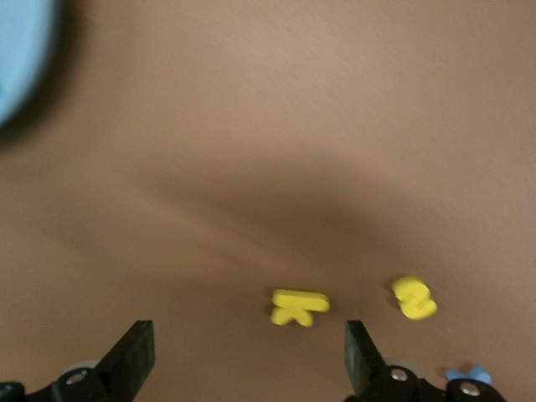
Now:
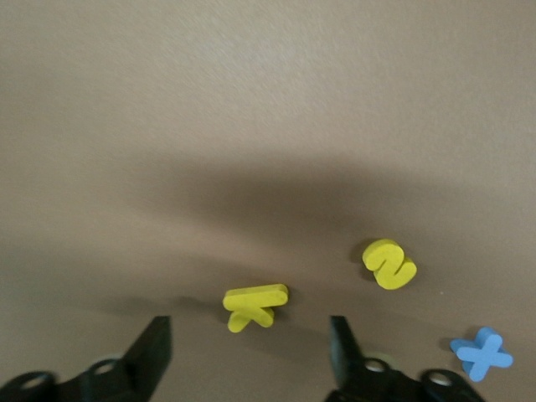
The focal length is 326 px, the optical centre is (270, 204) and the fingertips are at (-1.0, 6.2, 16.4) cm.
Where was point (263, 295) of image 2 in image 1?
[307, 300]
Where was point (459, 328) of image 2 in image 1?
[459, 362]
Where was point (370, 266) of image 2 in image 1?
[400, 297]
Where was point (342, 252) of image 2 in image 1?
[377, 280]
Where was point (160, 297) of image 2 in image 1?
[214, 284]
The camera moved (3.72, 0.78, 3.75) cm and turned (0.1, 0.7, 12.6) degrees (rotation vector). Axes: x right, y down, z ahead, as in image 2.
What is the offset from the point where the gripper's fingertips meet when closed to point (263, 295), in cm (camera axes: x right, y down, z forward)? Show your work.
Same point in image 1: (307, 300)
Lens distortion: small
Without the rotation = (307, 300) rotated by (-0.1, -0.7, -12.6) degrees = (323, 291)
Parallax in x = 323 - 263 = 60 px
Pixels from centre = 323 - 270 = 53 px
Depth = (focal length * move right - pixels from centre * move ahead) / parallax = (326 * 3.72 - 53 * 3.75) / 60 = (1212.72 - 198.75) / 60 = 1013.97 / 60 = 16.9 cm
Right of the camera = (x - centre x) * depth / focal length = (263 - 270) * 16.9 / 326 = -0.4 cm
Down from the camera = (y - centre y) * depth / focal length = (295 - 204) * 16.9 / 326 = 4.7 cm
From the fingertips = (right, down, depth) - fingertips = (-0.4, 4.7, 16.9) - (-1.0, 6.2, 16.4) = (0.6, -1.5, 0.5) cm
Between the fingers? maybe
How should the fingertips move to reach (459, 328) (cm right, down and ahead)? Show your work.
Same point in image 1: (459, 362)
Lens distortion: small
Without the rotation = (459, 362) rotated by (-0.1, -0.7, -12.6) degrees = (484, 317)
Parallax in x = 484 - 459 = 25 px
Pixels from centre = 484 - 270 = 214 px
Depth = (focal length * move right - pixels from centre * move ahead) / parallax = (326 * 3.72 - 214 * 3.75) / 25 = (1212.72 - 802.5) / 25 = 410.22 / 25 = 16.4 cm
Right of the camera ~ 9.7 cm
Down from the camera ~ 6.3 cm
From the fingertips = (right, down, depth) - fingertips = (9.7, 6.3, 16.4) - (-1.0, 6.2, 16.4) = (10.7, 0.1, 0.0) cm
Between the fingers? no
